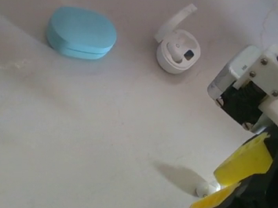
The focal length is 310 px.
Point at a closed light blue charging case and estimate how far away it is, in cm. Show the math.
Location: (81, 33)
Opposite edges: (48, 25), (114, 42)
Apparent size = √((114 - 48)² + (42 - 25)²) = 68 px
True size ≈ 5.8 cm
Depth = focal length × true size / apparent size = 310 × 5.8 / 68 = 26.4 cm
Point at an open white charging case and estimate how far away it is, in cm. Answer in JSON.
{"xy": [176, 52], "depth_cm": 31.9}
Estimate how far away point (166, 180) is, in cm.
28.0
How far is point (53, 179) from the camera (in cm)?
22.9
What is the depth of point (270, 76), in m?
0.142
